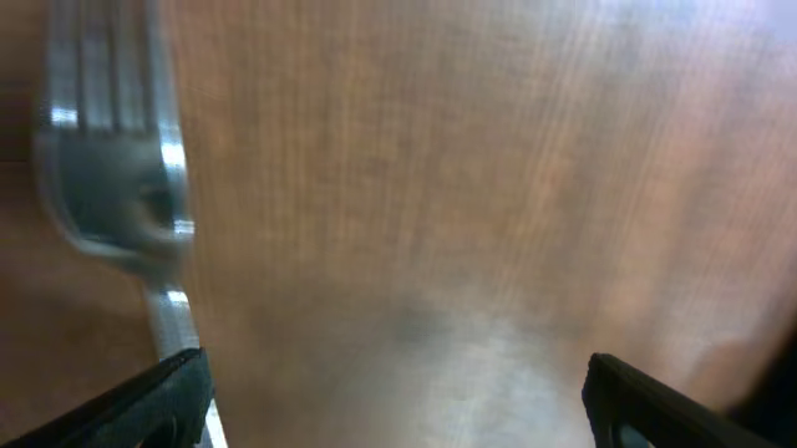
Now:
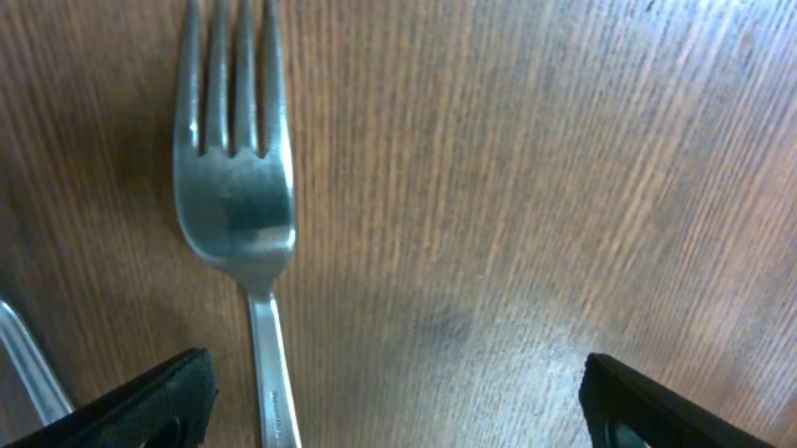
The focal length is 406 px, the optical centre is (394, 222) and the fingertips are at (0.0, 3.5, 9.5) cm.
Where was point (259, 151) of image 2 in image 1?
[147, 134]
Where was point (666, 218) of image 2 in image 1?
[569, 201]
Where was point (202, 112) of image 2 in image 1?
[79, 94]
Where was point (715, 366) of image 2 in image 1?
[626, 342]
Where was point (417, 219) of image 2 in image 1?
[322, 207]
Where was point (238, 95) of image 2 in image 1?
[119, 76]
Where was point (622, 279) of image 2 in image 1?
[531, 262]
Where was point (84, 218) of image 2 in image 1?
out of view
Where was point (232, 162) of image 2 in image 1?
[114, 146]
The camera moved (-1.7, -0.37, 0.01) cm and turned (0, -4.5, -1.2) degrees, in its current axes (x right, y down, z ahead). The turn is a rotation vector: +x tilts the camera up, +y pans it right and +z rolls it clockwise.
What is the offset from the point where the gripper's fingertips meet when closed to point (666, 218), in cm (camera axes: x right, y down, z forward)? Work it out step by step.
In image 1: (569, 201)
Lens distortion: small
With the camera's turn undone = (569, 201) rotated by (0, 4.5, 1.2) degrees = (609, 204)
Disparity in x = 609 − 666 = -57 px
Pixels from centre = 609 − 394 = 215 px
Depth = (focal length × move right − pixels from centre × move ahead) ÷ disparity = (406 × (-1.7) − 215 × 0.01) ÷ (-57) = (-690.2 − 2.15) ÷ (-57) = -692.35 ÷ (-57) = 12.1 cm
Right of the camera = (x − centre x) × depth ÷ focal length = (666 − 394) × 12.1 ÷ 406 = 8.1 cm
Down from the camera = (y − centre y) × depth ÷ focal length = (218 − 222) × 12.1 ÷ 406 = -0.1 cm
From the fingertips = (right, down, depth) − fingertips = (8.1, -0.1, 12.1) − (0.0, 3.5, 9.5) = (8.1, -3.6, 2.6) cm
Between the fingers? no
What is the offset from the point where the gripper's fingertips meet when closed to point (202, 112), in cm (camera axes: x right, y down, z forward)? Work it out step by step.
In image 1: (79, 94)
Lens distortion: small
With the camera's turn undone = (79, 94) rotated by (0, 4.5, 1.2) degrees = (130, 95)
Disparity in x = 130 − 202 = -72 px
Pixels from centre = 130 − 394 = -264 px
Depth = (focal length × move right − pixels from centre × move ahead) ÷ disparity = (406 × (-1.7) − (-264) × 0.01) ÷ (-72) = (-690.2 − (-2.64)) ÷ (-72) = -687.56 ÷ (-72) = 9.5 cm
Right of the camera = (x − centre x) × depth ÷ focal length = (202 − 394) × 9.5 ÷ 406 = -4.5 cm
Down from the camera = (y − centre y) × depth ÷ focal length = (112 − 222) × 9.5 ÷ 406 = -2.6 cm
From the fingertips = (right, down, depth) − fingertips = (-4.5, -2.6, 9.5) − (0.0, 3.5, 9.5) = (-4.5, -6.1, 0.0) cm
Between the fingers? no
